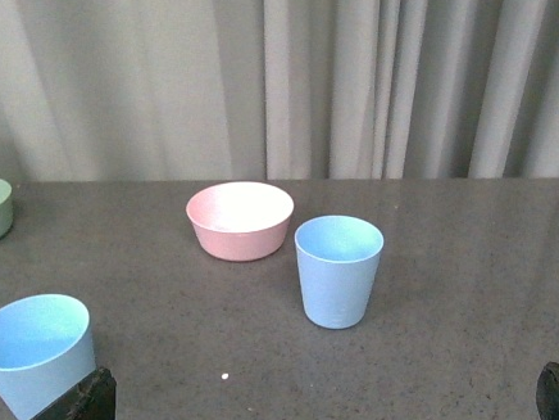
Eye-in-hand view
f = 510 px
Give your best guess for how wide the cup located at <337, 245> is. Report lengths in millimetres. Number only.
66

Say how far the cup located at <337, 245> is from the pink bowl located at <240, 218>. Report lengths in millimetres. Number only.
184

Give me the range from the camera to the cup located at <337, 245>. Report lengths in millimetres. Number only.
485

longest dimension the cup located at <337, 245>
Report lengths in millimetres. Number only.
104

